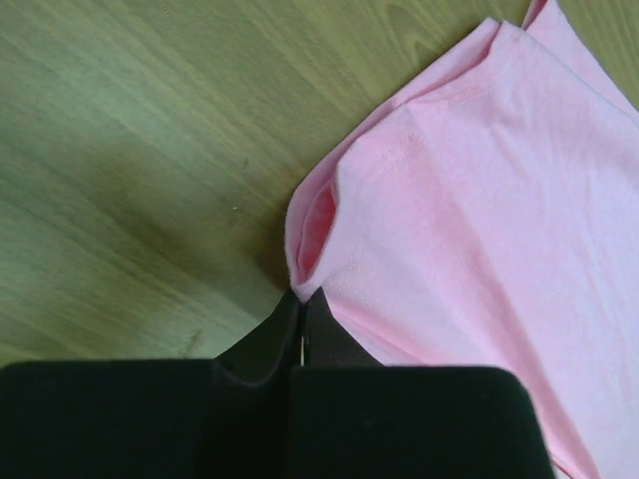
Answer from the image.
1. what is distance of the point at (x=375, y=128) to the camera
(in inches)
about 7.6 inches
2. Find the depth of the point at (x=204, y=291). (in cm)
about 17.6 centimetres
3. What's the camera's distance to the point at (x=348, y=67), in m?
about 0.188 metres
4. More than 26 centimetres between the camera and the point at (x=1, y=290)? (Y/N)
N
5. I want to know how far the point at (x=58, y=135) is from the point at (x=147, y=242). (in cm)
about 5.0 centimetres
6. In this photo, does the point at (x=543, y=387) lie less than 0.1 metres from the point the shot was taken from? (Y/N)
N
